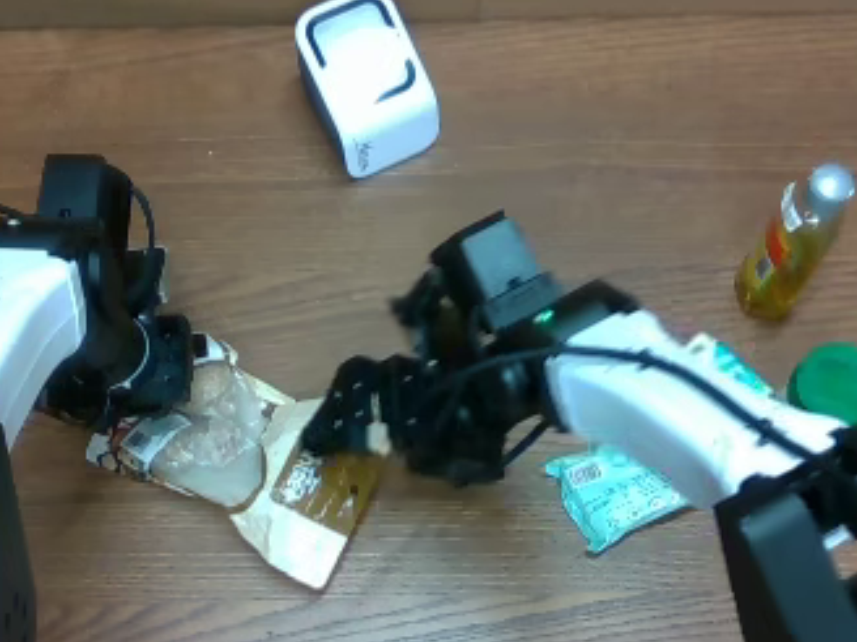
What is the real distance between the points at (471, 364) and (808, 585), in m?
0.345
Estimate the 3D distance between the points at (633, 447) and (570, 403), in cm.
4.8
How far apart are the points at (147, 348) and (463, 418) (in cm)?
22.5
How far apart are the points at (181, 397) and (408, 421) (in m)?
0.162
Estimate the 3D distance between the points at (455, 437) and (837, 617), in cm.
35.4
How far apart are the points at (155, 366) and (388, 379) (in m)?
0.168
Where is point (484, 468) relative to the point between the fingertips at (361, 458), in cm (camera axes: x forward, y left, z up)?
-4.9, -8.8, -0.7
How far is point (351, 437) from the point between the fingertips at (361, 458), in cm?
10.2
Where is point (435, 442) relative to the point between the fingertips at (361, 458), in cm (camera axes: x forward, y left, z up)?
-8.9, -5.1, 1.2
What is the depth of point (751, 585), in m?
0.506
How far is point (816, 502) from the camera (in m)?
0.520
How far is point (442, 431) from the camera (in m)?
0.808
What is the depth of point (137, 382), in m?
0.829
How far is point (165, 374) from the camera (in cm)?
84.1
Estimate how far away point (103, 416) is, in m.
0.854
